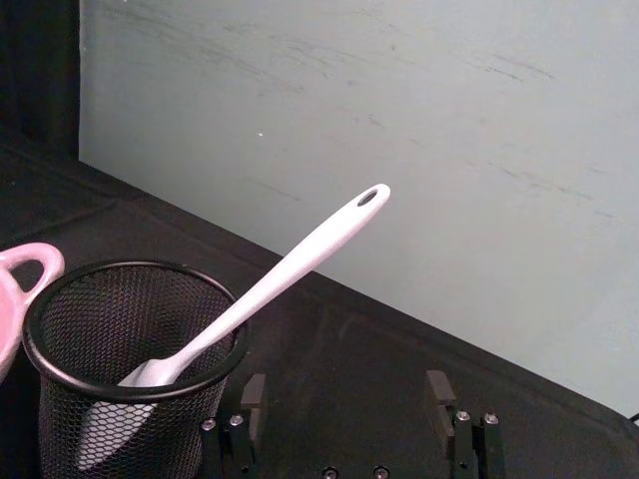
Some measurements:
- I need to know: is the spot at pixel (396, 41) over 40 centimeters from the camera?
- yes
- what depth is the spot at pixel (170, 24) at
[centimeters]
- about 70.8 centimeters
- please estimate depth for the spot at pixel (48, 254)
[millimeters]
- about 222 millimeters
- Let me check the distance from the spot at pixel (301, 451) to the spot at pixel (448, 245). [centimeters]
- about 51.4 centimeters
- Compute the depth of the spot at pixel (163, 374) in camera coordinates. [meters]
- about 0.184 meters
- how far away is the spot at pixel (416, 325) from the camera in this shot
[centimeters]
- about 40.8 centimeters
